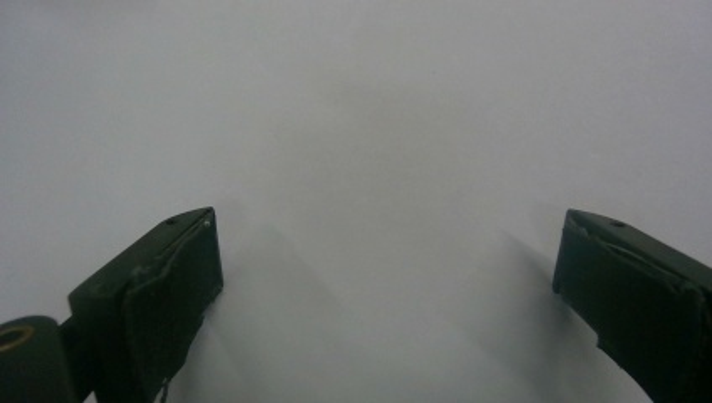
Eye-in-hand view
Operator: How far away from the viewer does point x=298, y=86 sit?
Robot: Around 0.14 metres
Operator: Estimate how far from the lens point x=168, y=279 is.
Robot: Around 0.07 metres
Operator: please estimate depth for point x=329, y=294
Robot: Around 0.11 metres
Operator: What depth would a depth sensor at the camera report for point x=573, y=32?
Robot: Around 0.15 metres
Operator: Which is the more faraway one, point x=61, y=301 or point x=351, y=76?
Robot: Point x=351, y=76
